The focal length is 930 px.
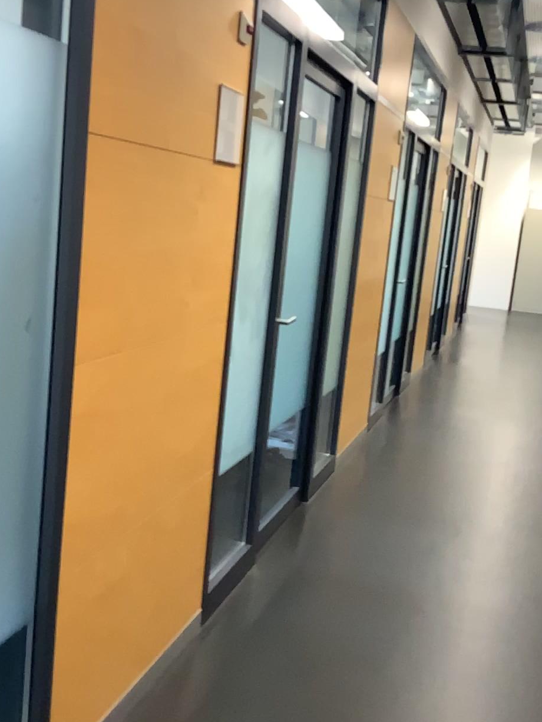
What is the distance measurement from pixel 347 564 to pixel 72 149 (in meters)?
2.46

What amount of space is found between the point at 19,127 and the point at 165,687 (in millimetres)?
1756

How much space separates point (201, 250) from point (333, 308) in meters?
2.03

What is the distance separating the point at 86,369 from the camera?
2146 mm

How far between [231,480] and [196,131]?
4.43 ft

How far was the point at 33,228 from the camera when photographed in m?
1.91

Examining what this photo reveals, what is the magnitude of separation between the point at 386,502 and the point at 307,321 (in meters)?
1.08

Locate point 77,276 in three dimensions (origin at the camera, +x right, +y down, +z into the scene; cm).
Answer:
(-42, -18, 203)

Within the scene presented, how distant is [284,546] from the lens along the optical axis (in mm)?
4043

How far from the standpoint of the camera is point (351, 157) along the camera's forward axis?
187 inches

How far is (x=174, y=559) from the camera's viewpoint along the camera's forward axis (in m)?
2.87

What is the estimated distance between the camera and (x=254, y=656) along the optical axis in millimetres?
3052

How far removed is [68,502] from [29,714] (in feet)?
1.63

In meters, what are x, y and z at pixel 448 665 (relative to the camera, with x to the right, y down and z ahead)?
(0.60, 1.02, 3.11)

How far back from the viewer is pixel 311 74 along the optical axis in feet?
13.1

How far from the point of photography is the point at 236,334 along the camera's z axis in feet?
10.9

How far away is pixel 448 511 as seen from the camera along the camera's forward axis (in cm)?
468

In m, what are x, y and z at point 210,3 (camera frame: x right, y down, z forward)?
(-0.17, -0.97, 2.55)
